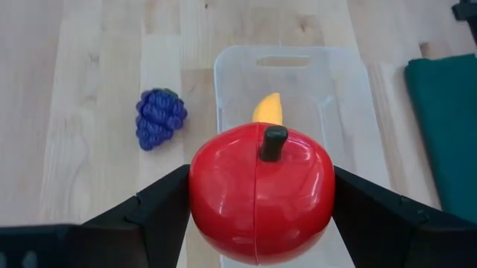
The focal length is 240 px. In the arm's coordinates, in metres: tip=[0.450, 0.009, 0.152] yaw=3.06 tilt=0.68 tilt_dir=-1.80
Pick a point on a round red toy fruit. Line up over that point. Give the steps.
Round red toy fruit: at (262, 174)
Going straight down, the gripper lands at: (262, 178)
Error right in the picture ≈ -0.006 m
Error up in the picture ≈ -0.003 m
Picture right, in the arm's axes = (cos(yaw), sin(yaw)) = (cos(3.06), sin(3.06)) = (-0.997, 0.082)
Picture up, in the arm's axes = (-sin(yaw), cos(yaw)) = (-0.082, -0.997)
Move = error right × picture right + error up × picture up = -0.006 × (-0.997, 0.082) + (-0.003) × (-0.082, -0.997) = (0.006, 0.002) m
Target = tip + move = (0.450, 0.009) + (0.006, 0.002) = (0.456, 0.011) m
Length of the move = √(0.006² + 0.002²) = 0.006 m
Lined up already (within 0.02 m)? 0.006 < 0.02, so yes
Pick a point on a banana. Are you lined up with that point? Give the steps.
Banana: at (267, 112)
Going straight down, the gripper lands at: (262, 178)
Error right in the picture ≈ 0.029 m
Error up in the picture ≈ 0.080 m
Picture right, in the arm's axes = (cos(yaw), sin(yaw)) = (cos(3.06), sin(3.06)) = (-0.997, 0.082)
Picture up, in the arm's axes = (-sin(yaw), cos(yaw)) = (-0.082, -0.997)
Move = error right × picture right + error up × picture up = 0.029 × (-0.997, 0.082) + 0.080 × (-0.082, -0.997) = (-0.035, -0.077) m
Target = tip + move = (0.450, 0.009) + (-0.035, -0.077) = (0.415, -0.068) m
Length of the move = √((-0.035)² + (-0.077)²) = 0.085 m
Lined up (within 0.02 m)? 0.085 ≥ 0.02, so no
